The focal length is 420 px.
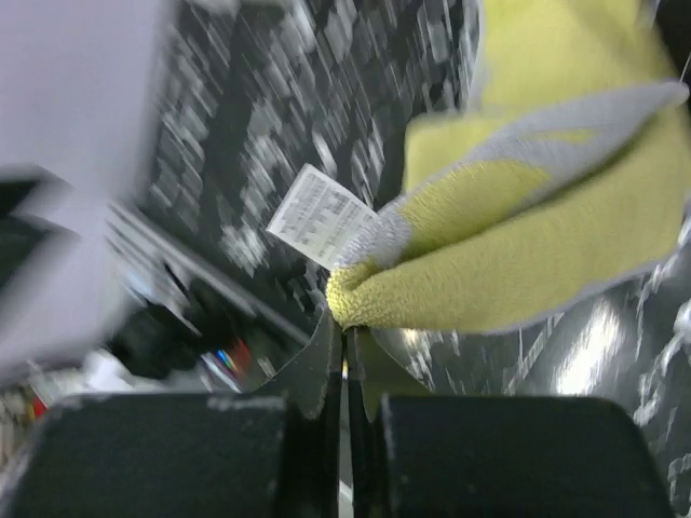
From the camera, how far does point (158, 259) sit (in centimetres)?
62.7

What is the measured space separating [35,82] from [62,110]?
4.4cm

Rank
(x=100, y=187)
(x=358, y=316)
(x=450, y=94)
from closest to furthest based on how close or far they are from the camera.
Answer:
(x=358, y=316) < (x=450, y=94) < (x=100, y=187)

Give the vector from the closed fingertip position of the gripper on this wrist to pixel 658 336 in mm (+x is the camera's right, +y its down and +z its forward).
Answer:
(224, 33, 152)

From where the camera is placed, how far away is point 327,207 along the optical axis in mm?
446

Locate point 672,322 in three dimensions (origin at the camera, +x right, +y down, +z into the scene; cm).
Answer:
(22.8, 4.1, 29.6)

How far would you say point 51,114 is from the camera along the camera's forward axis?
21.77 inches

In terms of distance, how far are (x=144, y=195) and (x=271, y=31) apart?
32.1cm

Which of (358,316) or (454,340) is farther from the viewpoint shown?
(454,340)

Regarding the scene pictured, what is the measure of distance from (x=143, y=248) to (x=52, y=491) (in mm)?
685

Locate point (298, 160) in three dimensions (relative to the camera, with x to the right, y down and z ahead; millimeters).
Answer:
(-56, -112, 458)

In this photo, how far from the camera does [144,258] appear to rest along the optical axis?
2.125 feet

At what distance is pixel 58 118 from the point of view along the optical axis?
561 millimetres

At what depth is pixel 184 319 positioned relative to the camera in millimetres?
484

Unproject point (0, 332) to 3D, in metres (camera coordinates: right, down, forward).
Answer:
(-0.547, 0.109, 0.655)

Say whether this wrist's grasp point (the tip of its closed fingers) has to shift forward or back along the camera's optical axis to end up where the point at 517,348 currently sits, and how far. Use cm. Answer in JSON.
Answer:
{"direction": "forward", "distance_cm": 20.9}

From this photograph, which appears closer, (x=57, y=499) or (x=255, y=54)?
(x=57, y=499)

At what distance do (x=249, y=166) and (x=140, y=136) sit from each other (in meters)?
0.227

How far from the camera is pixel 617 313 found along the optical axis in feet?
1.027

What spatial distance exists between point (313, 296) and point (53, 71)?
17.34 inches

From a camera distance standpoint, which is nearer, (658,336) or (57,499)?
(57,499)

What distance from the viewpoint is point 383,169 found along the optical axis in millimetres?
403

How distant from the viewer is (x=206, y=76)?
51.7 centimetres

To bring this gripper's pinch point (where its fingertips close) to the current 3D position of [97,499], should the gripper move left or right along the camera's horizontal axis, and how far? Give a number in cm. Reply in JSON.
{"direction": "left", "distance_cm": 1.6}

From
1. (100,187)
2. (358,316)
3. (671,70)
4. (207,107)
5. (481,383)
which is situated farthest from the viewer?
(100,187)

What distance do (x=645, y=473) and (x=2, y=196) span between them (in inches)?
15.45

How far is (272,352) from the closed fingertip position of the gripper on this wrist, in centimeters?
39.4
